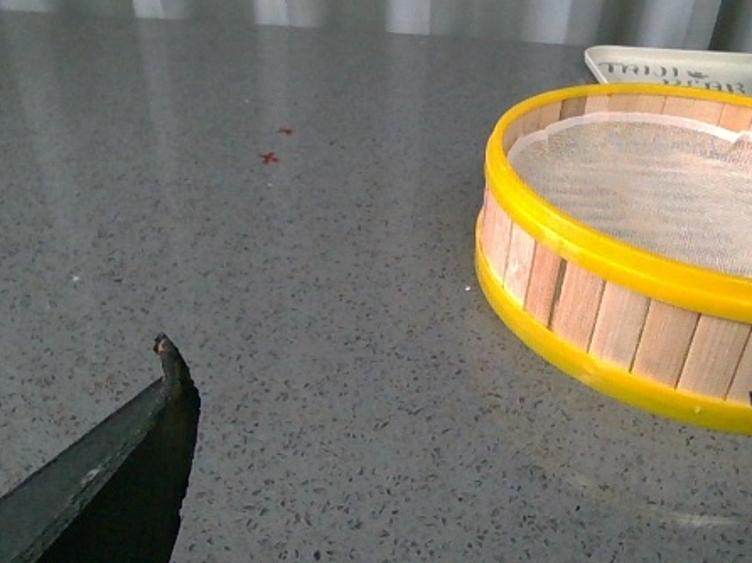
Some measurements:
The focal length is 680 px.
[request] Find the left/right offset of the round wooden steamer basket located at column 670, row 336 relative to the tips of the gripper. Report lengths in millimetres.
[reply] 87 millimetres right
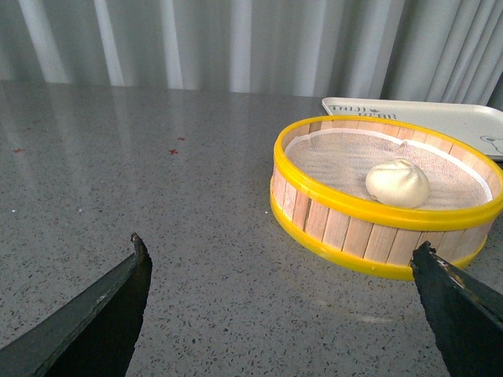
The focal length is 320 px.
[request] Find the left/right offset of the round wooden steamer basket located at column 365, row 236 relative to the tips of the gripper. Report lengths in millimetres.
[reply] 81 millimetres right
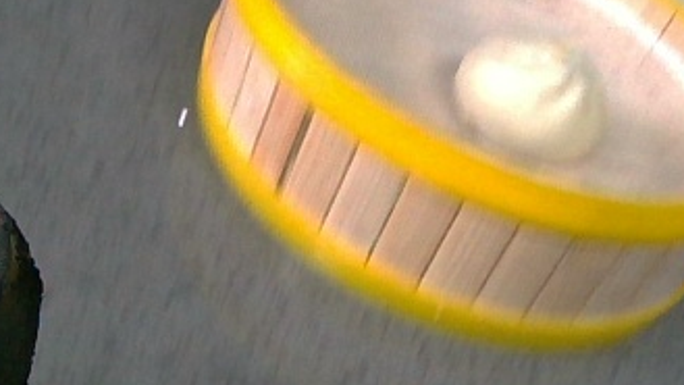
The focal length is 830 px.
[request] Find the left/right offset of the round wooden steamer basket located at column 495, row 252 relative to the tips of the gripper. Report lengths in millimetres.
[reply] 49 millimetres right
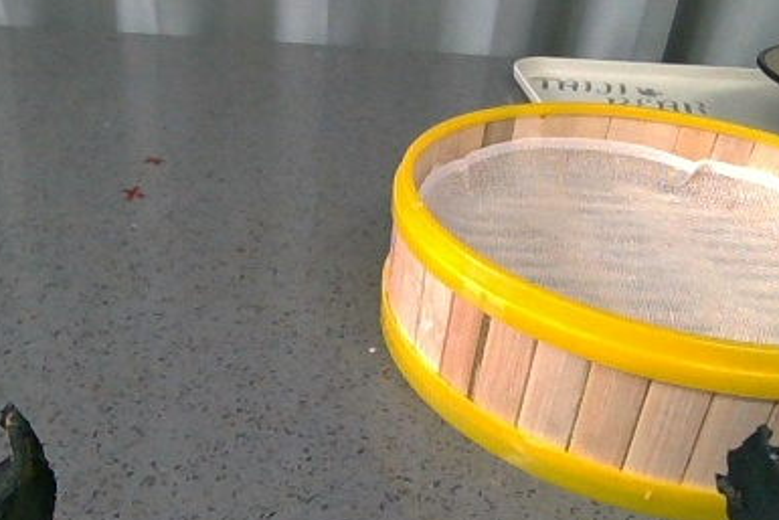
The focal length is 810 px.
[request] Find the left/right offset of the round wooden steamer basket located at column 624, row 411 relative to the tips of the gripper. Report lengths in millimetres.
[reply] 88 millimetres right
